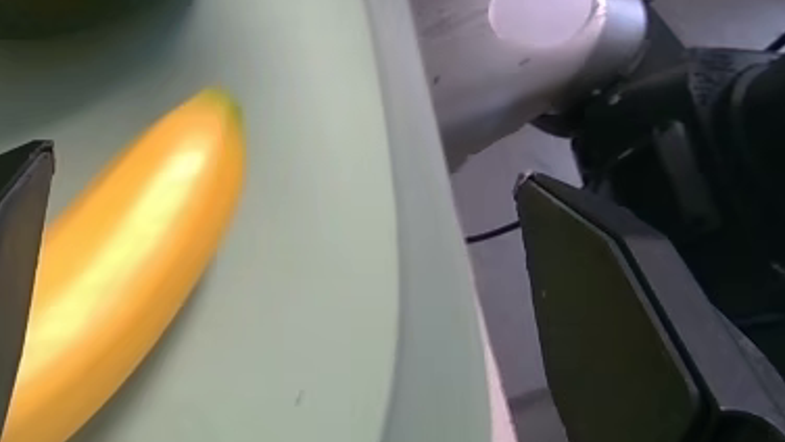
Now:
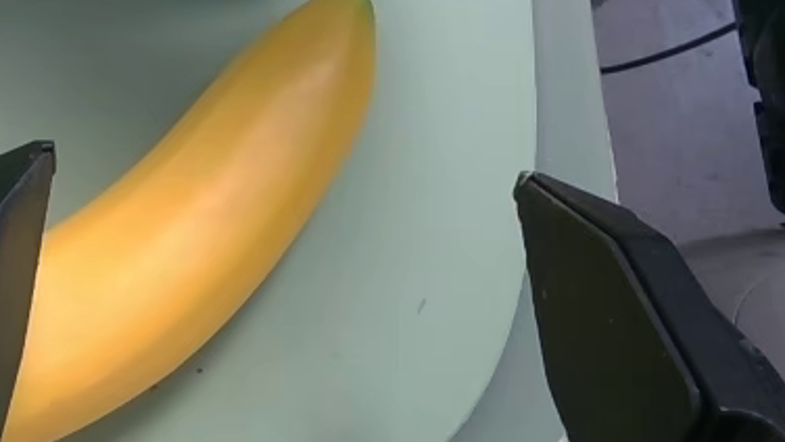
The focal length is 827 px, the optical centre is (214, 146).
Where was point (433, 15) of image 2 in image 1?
[300, 125]
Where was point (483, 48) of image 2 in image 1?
[346, 155]
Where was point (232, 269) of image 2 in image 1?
[111, 345]
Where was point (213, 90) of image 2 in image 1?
[94, 181]
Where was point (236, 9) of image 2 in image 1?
[118, 117]
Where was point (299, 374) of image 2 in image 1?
out of view
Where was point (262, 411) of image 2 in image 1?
out of view
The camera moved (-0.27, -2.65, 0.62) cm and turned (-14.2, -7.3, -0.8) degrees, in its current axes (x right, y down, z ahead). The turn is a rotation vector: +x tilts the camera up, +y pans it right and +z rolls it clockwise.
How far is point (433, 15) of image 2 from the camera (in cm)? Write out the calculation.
Match in image 1: (300, 125)
Lens distortion: small
With the camera's turn undone = (300, 125) rotated by (14.2, 7.3, 0.8) degrees = (416, -87)
Disparity in y = -87 - 15 = -102 px
Pixels from centre = -87 - 146 = -233 px
Depth = (focal length · move down - pixels from centre · move ahead) / disparity = (827 · (-2.65) - (-233) · 0.62) / (-102) = (-2191.55 - (-144.46)) / (-102) = -2047.09 / (-102) = 20.1 cm
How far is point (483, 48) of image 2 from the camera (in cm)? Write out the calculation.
Match in image 1: (346, 155)
Lens distortion: small
With the camera's turn undone = (346, 155) rotated by (14.2, 7.3, 0.8) degrees = (464, -54)
Disparity in y = -54 - 48 = -102 px
Pixels from centre = -54 - 146 = -200 px
Depth = (focal length · move down - pixels from centre · move ahead) / disparity = (827 · (-2.65) - (-200) · 0.62) / (-102) = (-2191.55 - (-124)) / (-102) = -2067.55 / (-102) = 20.3 cm
